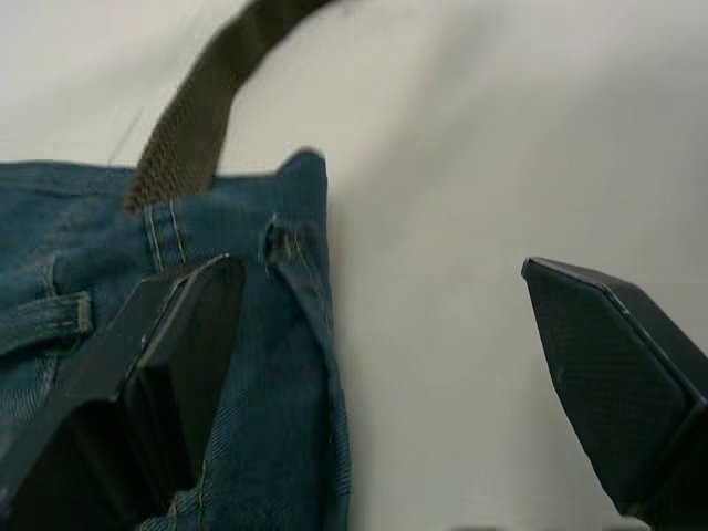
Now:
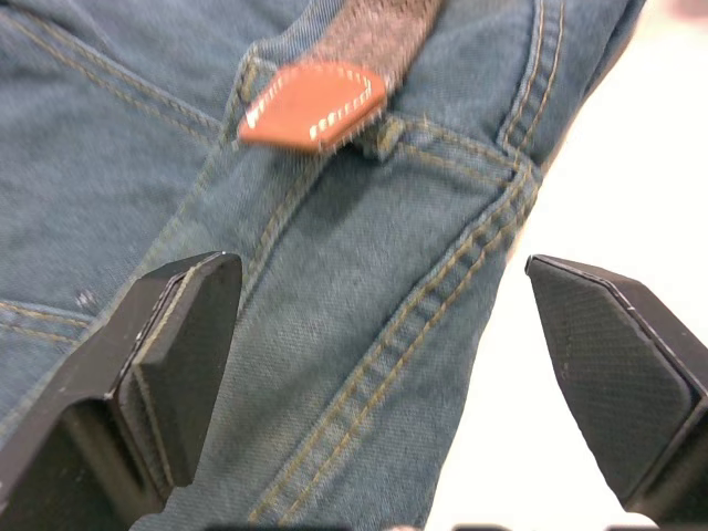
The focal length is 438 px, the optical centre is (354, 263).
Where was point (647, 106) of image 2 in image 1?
out of view
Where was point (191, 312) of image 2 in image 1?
on the gripper
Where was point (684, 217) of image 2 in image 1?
out of view
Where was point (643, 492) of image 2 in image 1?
on the gripper
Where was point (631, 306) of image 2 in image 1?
on the gripper
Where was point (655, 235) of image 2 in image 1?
out of view
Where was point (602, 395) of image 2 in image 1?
on the gripper
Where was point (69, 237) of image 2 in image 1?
out of view
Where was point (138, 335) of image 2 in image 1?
on the gripper
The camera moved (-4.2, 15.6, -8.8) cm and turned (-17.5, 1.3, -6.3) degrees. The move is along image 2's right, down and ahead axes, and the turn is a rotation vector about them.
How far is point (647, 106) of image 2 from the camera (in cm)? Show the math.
Same point in image 1: out of view, so can't triangulate
Depth ≈ 18.3 cm
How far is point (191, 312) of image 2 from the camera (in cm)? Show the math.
Same point in image 1: it moves with the camera, so can't triangulate
Depth ≈ 6.6 cm
